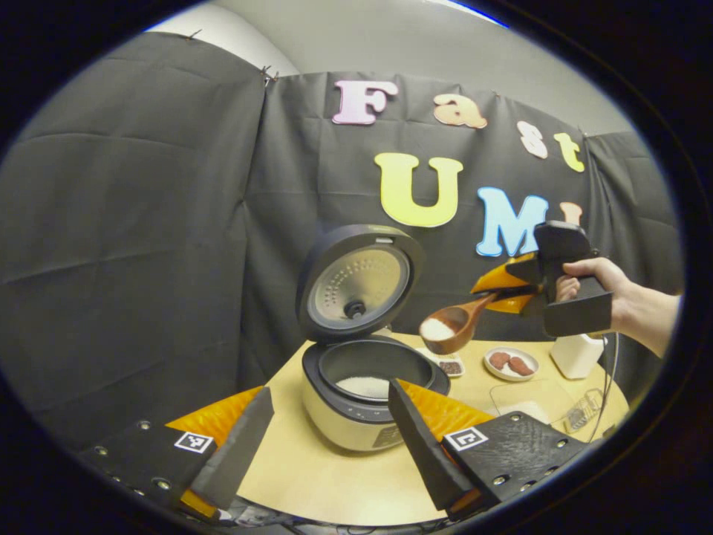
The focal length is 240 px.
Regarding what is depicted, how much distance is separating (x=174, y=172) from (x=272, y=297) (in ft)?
2.26

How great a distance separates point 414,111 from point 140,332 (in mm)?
1387

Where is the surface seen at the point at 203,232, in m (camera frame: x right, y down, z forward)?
(-0.529, -0.143, 0.699)

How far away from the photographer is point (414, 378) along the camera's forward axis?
0.44 meters

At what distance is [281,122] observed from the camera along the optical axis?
844 millimetres

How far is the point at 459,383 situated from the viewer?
0.57 meters

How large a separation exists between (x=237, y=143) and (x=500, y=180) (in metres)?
1.12

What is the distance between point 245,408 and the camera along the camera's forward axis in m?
0.10

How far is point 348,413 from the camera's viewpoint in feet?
0.92

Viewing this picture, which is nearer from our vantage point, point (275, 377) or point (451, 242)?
point (275, 377)

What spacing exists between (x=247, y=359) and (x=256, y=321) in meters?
0.23

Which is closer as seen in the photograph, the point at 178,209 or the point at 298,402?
the point at 298,402

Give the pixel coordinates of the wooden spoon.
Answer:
(456, 325)

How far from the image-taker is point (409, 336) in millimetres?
879

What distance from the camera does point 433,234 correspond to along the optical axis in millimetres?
886

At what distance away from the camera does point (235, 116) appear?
2.368 feet

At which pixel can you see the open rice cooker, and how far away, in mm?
(365, 386), 473 mm

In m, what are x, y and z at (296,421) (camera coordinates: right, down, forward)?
(-0.117, 0.376, 0.396)

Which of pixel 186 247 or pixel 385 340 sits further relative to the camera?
pixel 186 247
